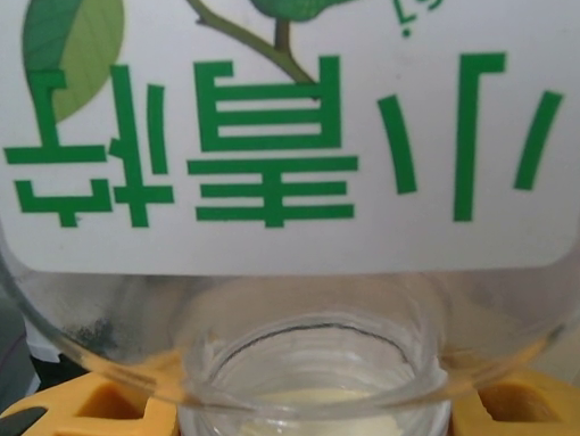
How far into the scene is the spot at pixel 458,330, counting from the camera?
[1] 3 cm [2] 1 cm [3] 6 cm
[3] 6 cm
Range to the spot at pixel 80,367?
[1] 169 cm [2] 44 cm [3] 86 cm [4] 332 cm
[2] 44 cm
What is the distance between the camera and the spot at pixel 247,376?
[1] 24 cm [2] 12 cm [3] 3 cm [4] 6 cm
[4] 6 cm
